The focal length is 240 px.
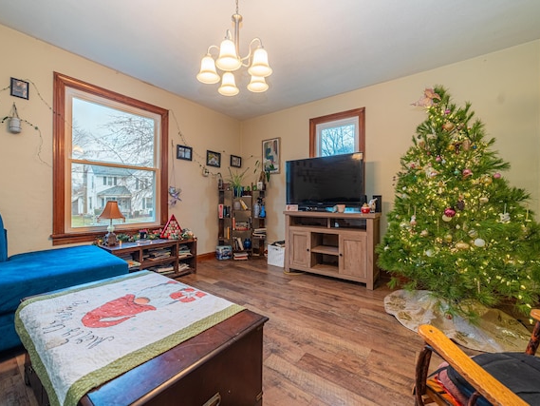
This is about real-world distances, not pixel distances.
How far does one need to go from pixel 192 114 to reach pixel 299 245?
2603 mm

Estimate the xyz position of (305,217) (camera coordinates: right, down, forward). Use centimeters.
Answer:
(51, 21, 354)

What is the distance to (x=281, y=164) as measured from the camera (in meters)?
4.09

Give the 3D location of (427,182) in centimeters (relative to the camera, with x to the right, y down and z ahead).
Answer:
(132, -18, 207)

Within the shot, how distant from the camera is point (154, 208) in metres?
3.29

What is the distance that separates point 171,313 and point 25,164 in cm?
240

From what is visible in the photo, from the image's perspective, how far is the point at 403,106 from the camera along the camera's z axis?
120 inches

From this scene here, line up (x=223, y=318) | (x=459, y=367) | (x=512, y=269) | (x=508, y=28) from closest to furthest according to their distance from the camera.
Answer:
1. (x=459, y=367)
2. (x=223, y=318)
3. (x=512, y=269)
4. (x=508, y=28)

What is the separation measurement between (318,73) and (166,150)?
227cm

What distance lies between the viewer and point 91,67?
262 centimetres

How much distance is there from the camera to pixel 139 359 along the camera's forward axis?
2.45 feet

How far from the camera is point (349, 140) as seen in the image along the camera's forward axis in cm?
349

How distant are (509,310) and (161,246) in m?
3.58

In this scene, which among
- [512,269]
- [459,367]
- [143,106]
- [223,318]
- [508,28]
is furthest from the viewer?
[143,106]

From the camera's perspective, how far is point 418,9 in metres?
1.95

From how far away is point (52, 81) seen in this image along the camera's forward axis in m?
2.35

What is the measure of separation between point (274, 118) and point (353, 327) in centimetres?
340

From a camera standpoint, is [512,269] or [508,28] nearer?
[512,269]

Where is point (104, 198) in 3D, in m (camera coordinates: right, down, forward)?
(-2.01, -0.06, 2.80)

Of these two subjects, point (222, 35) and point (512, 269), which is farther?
point (222, 35)

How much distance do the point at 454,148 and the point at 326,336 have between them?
5.86 feet

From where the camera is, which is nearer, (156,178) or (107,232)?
(107,232)

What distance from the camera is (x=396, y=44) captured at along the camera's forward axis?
2.39m
